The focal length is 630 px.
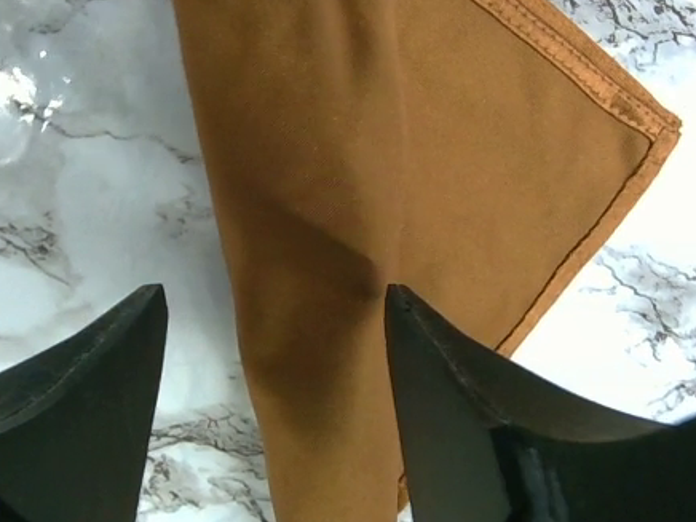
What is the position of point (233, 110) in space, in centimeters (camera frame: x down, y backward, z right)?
(-3.6, -14.6, -2.7)

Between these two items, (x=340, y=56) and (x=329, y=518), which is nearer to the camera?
(x=340, y=56)

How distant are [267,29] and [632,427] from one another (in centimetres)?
10.8

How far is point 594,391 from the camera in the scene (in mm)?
255

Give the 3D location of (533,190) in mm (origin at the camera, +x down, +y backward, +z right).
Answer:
(-23, -206, 60)

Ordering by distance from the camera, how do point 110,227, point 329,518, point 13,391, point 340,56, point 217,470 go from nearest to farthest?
point 13,391
point 340,56
point 110,227
point 329,518
point 217,470

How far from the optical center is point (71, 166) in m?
0.166

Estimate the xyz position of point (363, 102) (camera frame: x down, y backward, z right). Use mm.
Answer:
(-39, -152, 4)

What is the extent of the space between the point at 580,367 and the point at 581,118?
3.88 inches

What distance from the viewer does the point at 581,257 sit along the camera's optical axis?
0.223 m

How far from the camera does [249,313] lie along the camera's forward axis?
0.174 m

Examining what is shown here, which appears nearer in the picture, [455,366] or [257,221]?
[455,366]

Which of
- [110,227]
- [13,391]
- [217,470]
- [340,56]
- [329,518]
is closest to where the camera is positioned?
[13,391]

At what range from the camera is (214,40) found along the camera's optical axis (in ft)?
0.453

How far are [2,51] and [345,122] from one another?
0.089 metres

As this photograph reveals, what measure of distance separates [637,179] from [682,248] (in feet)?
0.127

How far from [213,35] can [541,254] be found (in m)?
0.135

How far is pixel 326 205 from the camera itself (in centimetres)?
15.9

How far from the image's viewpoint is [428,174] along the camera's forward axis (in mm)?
194

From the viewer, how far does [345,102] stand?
15.0cm

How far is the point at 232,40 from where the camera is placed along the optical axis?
13.8 cm

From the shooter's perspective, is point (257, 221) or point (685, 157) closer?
point (257, 221)

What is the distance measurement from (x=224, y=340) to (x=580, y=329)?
0.130m
